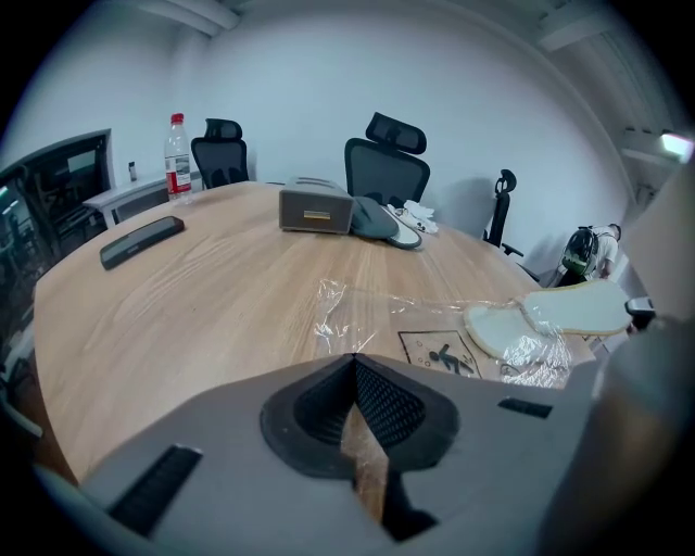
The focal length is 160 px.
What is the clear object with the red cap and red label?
It is a plastic bottle.
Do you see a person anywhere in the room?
Yes, there is a person in the background on the right side.
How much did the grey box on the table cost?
I can't tell its price from a photo.
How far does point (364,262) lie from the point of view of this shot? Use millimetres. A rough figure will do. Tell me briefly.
Estimated at 229 mm.
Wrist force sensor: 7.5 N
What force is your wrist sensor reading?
7.5 N
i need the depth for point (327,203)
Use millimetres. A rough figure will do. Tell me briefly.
246 mm, roughly.
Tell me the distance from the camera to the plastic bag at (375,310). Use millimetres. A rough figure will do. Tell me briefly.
Close to 160 mm.
